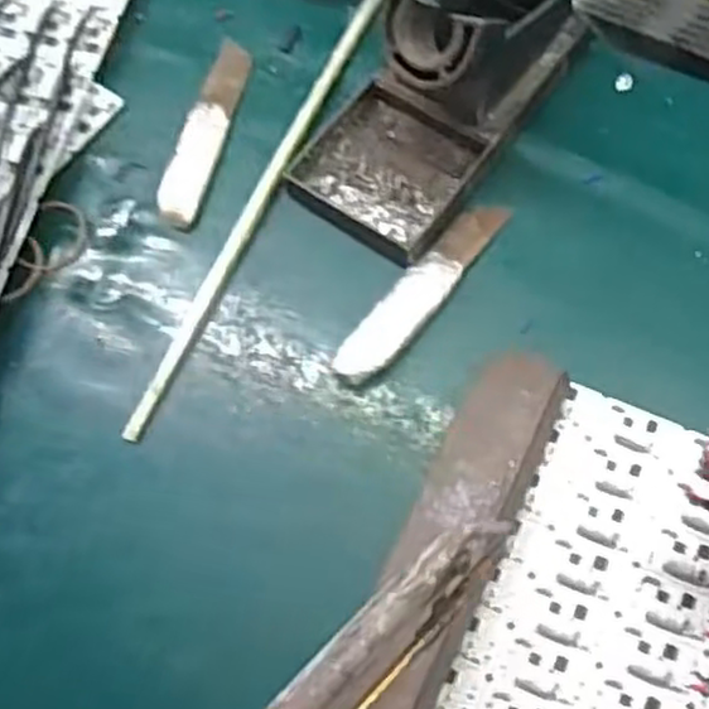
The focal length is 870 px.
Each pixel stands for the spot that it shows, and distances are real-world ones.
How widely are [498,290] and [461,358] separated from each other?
35mm

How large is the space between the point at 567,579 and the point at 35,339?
0.243 metres

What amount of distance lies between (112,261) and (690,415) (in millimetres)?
257

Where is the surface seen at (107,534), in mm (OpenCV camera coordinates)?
(-91, 69, 353)

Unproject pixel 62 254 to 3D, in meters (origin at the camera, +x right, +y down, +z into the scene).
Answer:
(-0.123, -0.043, 0.408)

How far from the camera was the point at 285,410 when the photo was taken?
0.363 metres

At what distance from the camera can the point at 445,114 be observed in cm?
39.2

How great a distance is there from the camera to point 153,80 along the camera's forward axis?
17.41 inches

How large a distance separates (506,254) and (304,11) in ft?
0.563

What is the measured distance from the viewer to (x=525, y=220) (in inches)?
15.03

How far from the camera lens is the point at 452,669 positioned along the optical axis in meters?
0.313

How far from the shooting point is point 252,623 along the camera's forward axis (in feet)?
1.078

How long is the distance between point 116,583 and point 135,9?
28.0 centimetres

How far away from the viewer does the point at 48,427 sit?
14.88 inches

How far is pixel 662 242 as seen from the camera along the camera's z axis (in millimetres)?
372

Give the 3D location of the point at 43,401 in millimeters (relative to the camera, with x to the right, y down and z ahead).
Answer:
(-123, 20, 384)

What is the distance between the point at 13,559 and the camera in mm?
356
